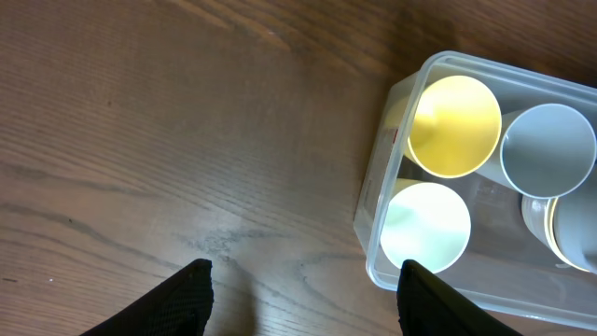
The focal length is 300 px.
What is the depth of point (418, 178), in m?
0.299
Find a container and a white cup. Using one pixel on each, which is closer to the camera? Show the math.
Container: pixel (508, 273), depth ≈ 35.3 cm
White cup: pixel (539, 162), depth ≈ 27.1 cm
Comparison: 27.1 < 35.3
Closer to the camera: white cup
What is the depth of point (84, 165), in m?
0.302
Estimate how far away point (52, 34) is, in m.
0.281
